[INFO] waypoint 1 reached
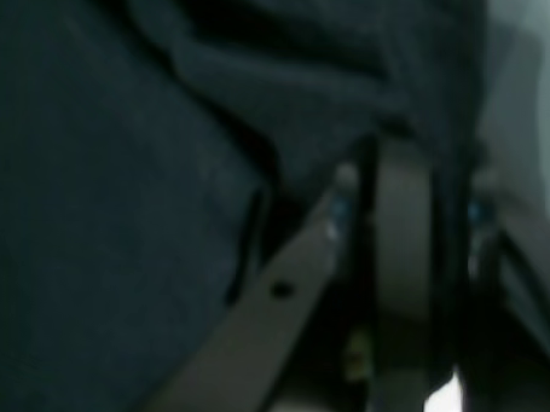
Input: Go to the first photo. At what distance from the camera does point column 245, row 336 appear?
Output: roughly 79 millimeters
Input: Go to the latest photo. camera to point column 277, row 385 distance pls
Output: roughly 71 millimeters
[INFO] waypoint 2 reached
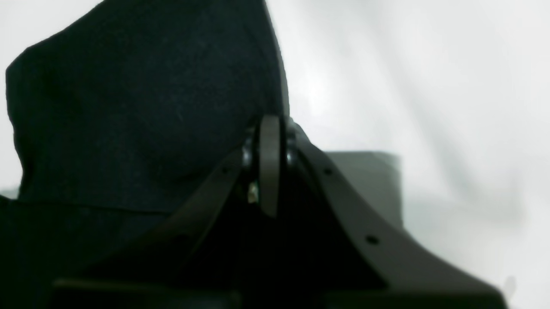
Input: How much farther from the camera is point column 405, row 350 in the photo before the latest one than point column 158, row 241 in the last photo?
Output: 38 millimeters
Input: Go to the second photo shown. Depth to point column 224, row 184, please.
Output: roughly 80 millimeters
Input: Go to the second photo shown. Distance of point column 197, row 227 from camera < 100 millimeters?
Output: yes
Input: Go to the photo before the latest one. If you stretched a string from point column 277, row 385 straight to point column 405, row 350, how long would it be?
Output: roughly 30 millimeters
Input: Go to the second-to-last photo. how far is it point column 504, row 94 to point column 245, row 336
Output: roughly 108 millimeters
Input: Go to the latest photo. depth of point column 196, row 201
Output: roughly 72 millimeters
